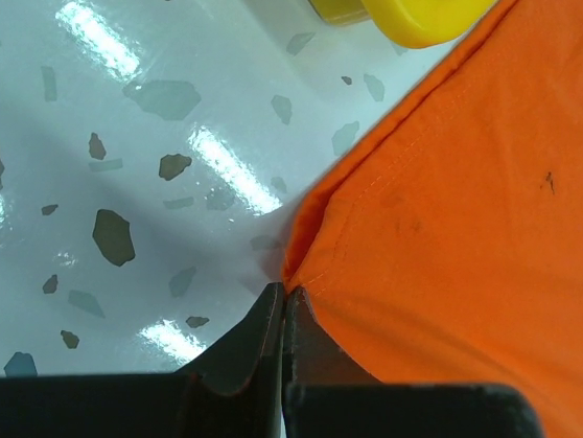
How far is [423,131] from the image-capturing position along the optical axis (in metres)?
0.189

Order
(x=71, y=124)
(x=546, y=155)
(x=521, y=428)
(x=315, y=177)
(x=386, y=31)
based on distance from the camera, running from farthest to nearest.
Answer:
1. (x=546, y=155)
2. (x=315, y=177)
3. (x=71, y=124)
4. (x=386, y=31)
5. (x=521, y=428)

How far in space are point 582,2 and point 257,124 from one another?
7.65 inches

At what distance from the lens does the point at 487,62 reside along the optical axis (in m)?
0.195

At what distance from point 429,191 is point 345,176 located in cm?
4.7

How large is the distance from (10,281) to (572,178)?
0.933ft

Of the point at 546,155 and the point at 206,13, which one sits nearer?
the point at 206,13

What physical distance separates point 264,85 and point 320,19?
0.035m

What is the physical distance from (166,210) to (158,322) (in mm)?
44

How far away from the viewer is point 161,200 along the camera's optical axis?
151 millimetres

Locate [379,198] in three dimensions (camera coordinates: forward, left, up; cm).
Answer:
(18.5, -4.1, 1.0)

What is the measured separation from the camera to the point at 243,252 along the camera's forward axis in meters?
0.168

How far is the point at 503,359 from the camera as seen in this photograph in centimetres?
24.0

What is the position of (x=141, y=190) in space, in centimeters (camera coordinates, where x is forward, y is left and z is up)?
(14.8, 5.3, 1.0)

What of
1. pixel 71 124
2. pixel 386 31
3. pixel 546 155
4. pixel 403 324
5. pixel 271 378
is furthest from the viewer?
pixel 546 155

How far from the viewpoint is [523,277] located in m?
0.235

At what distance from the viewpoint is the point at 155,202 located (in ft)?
0.493

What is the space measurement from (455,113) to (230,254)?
126mm

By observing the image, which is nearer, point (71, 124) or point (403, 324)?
point (71, 124)

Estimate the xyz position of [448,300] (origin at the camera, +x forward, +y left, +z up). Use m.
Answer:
(0.213, -0.084, -0.044)

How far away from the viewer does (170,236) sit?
6.09 inches

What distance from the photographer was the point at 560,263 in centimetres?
24.7

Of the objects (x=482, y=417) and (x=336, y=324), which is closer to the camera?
(x=482, y=417)
